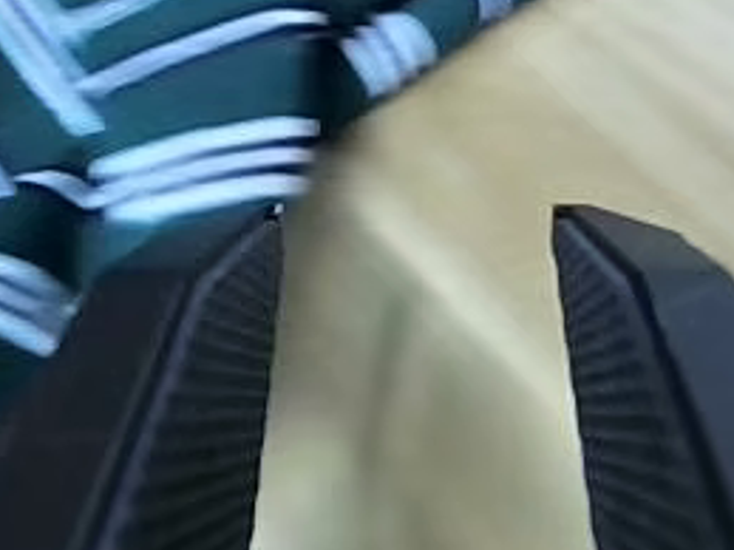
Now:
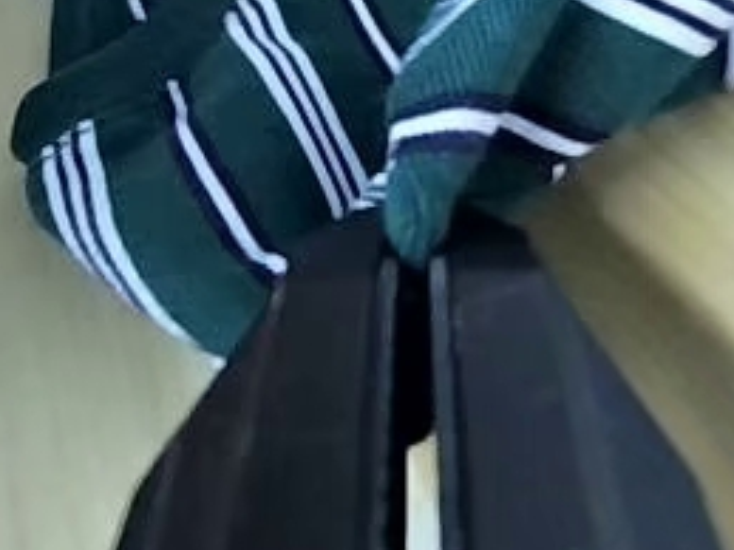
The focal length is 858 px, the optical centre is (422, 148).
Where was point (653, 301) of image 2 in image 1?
hidden
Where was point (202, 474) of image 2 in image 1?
on the gripper
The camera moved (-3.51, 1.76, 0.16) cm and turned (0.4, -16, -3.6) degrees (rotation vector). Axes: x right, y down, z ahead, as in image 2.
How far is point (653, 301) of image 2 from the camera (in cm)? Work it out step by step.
Same point in image 1: hidden, so can't triangulate
Depth ≈ 10.9 cm
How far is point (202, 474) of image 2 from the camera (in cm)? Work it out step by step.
Same point in image 1: it moves with the camera, so can't triangulate
Depth ≈ 6.5 cm
